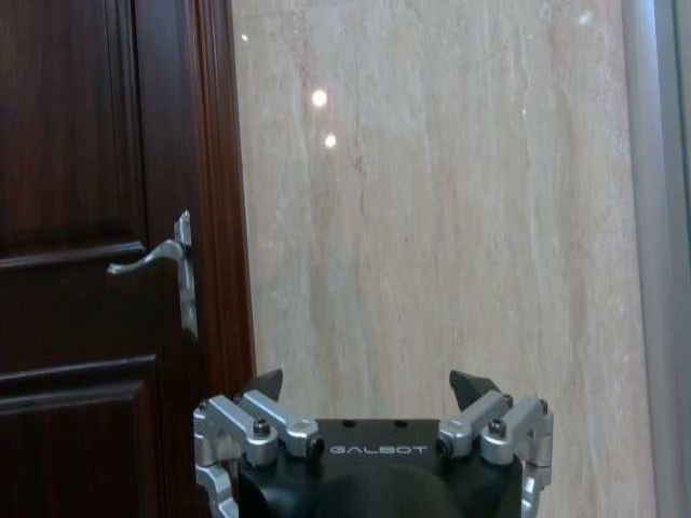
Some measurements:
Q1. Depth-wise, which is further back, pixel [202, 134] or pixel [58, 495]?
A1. pixel [58, 495]

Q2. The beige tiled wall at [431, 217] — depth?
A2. around 0.450m

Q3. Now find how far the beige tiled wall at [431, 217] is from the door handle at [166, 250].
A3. around 0.379m

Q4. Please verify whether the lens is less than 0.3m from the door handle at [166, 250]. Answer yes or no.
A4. no

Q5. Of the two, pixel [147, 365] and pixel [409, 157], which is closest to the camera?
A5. pixel [409, 157]

